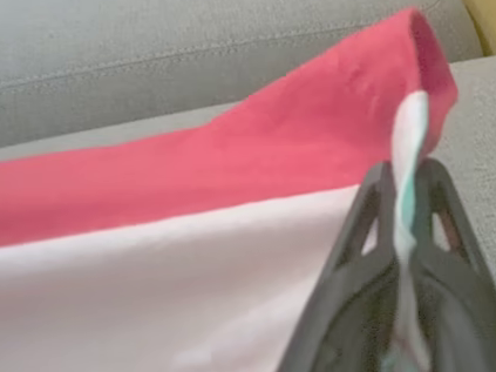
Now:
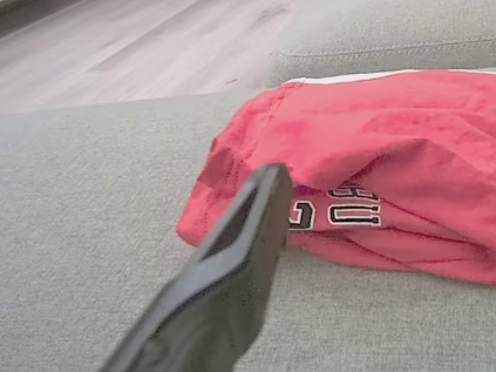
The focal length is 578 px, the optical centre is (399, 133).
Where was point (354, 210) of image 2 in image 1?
out of view
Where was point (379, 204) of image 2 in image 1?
out of view
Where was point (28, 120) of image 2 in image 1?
out of view
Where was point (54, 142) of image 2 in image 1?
out of view
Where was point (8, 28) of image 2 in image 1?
out of view
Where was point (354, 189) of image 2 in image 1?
out of view
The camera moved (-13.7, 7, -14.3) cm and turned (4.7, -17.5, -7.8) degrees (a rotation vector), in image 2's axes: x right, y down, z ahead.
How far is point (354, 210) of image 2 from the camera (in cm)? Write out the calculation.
In image 1: out of view, so can't triangulate
Estimated depth ≈ 25.3 cm
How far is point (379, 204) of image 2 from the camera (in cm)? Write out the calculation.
In image 1: out of view, so can't triangulate
Estimated depth ≈ 25.3 cm
